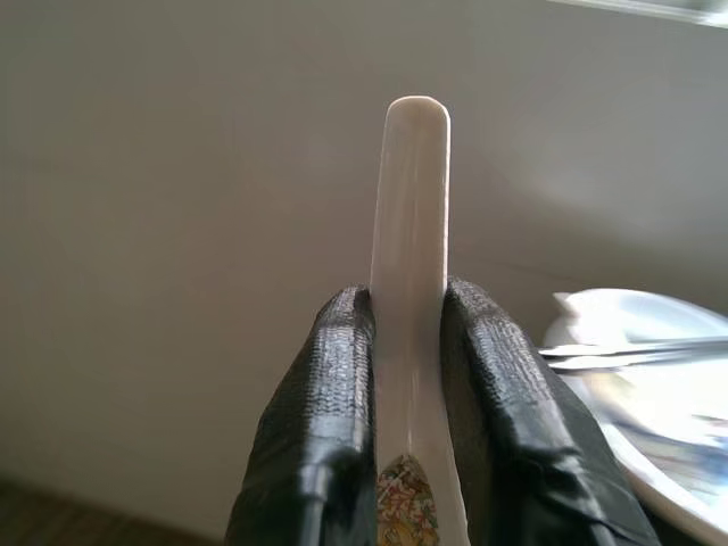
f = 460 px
[request] Say which is more distant from the camera: the point at <634, 295> or the point at <429, 183>. Answer in JSON.
[reply] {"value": "point at <634, 295>"}
[request] how far away is the point at <395, 187> from the point at <425, 104>
Give it in mm. Answer in JSON.
[reply] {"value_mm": 21}
[request] What's the length of the vector from the point at <452, 528> to the point at <499, 371> in mm? Answer in JSON.
[reply] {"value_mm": 47}
